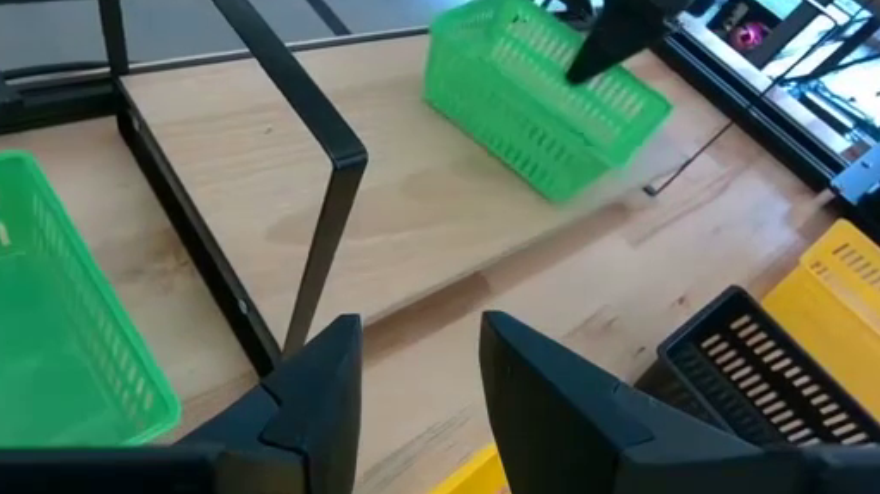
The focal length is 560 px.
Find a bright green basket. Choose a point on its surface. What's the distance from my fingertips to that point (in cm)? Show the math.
Where the fingertips would meet: at (420, 338), depth ≈ 11.0 cm
Bright green basket: at (563, 131), depth ≈ 34.9 cm
Ahead = object depth − fingertip depth = 34.9 − 11.0 = 23.9 cm
Right of the fingertips ≈ 11.2 cm
Down from the fingertips ≈ -8.8 cm
Total distance = √(ahead² + right² + down²) = √(23.9² + 11.2² + (-8.8)²) = 27.8 cm
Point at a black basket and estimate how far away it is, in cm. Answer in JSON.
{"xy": [732, 372], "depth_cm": 38.8}
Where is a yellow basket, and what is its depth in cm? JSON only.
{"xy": [839, 303], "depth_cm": 41.8}
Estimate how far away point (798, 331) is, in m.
0.443
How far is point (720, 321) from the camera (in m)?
0.386
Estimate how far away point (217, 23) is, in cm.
184.2
